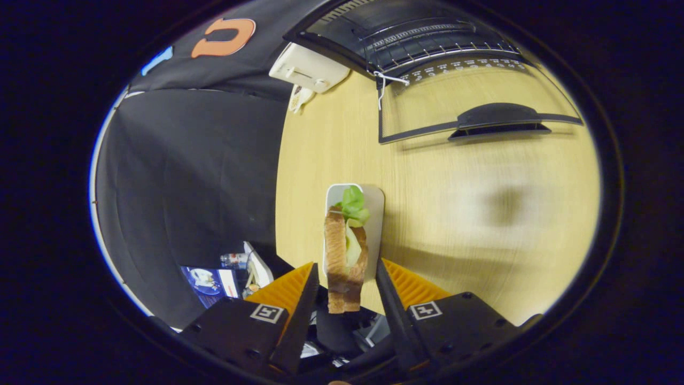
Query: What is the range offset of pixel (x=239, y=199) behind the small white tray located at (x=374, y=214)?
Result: Pixel (x=239, y=199) is farther by 23.7 inches.
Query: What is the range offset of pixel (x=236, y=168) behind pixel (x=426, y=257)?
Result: Pixel (x=236, y=168) is farther by 22.9 inches.
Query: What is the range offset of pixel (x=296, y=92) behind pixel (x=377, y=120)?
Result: Pixel (x=296, y=92) is farther by 8.7 inches.
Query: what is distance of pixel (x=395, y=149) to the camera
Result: Roughly 8.6 inches.
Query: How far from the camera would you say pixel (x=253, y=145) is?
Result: Depth: 29.9 inches.
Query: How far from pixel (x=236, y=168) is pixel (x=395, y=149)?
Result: About 32.8 inches, straight-line.
